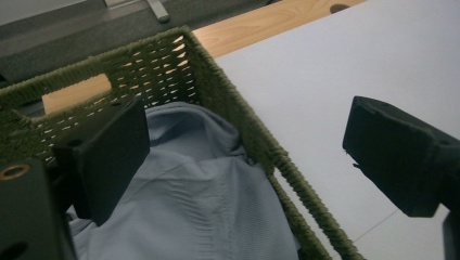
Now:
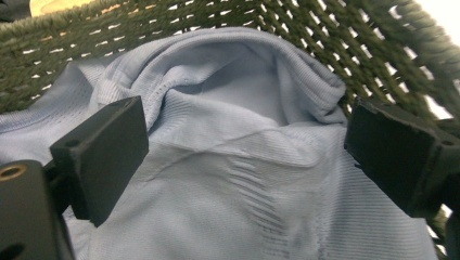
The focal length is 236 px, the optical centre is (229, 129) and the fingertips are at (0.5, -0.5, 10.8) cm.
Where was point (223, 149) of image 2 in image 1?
[164, 176]
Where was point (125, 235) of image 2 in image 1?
[111, 239]
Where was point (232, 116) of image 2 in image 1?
[168, 157]
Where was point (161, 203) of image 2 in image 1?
[134, 216]
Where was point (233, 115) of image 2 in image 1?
[169, 156]
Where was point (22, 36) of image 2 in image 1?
[46, 122]
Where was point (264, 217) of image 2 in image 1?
[194, 215]
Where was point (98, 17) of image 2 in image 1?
[92, 106]
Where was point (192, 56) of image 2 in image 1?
[152, 123]
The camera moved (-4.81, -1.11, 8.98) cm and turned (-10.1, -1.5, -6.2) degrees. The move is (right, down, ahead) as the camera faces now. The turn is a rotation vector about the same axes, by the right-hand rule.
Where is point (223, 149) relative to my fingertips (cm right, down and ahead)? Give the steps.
Same point in image 1: (164, 176)
Lens distortion: small
Without the rotation = (164, 176) rotated by (10.1, 1.5, 6.2) degrees = (169, 127)
Shift in x = 169 − 223 = -54 px
Pixels from centre = 169 − 229 = -60 px
Depth = (focal length × move right − pixels from centre × move ahead) / shift = (236 × (-4.81) − (-60) × 8.98) / (-54) = (-1135.16 − (-538.8)) / (-54) = -596.36 / (-54) = 11.0 cm
Right of the camera = (x − centre x) × depth / focal length = (223 − 229) × 11.0 / 236 = -0.3 cm
Down from the camera = (y − centre y) × depth / focal length = (149 − 129) × 11.0 / 236 = 0.9 cm
Offset = (right, down, depth) − fingertips = (-0.3, 0.9, 11.0) − (0.5, -0.5, 10.8) = (-0.8, 1.4, 0.2) cm
Between the fingers? maybe
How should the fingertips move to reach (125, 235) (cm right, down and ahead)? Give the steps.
Same point in image 1: (111, 239)
Lens distortion: small
Without the rotation = (111, 239) rotated by (10.1, 1.5, 6.2) degrees = (117, 179)
Shift in y = 179 − 235 = -56 px
Pixels from centre = 179 − 129 = 50 px
Depth = (focal length × move down − pixels from centre × move ahead) / shift = (236 × (-1.11) − 50 × 8.98) / (-56) = (-261.96 − 449) / (-56) = -710.96 / (-56) = 12.7 cm
Right of the camera = (x − centre x) × depth / focal length = (125 − 229) × 12.7 / 236 = -5.6 cm
Down from the camera = (y − centre y) × depth / focal length = (235 − 129) × 12.7 / 236 = 5.7 cm
Offset = (right, down, depth) − fingertips = (-5.6, 5.7, 12.7) − (0.5, -0.5, 10.8) = (-6.1, 6.2, 1.9) cm
Between the fingers? no
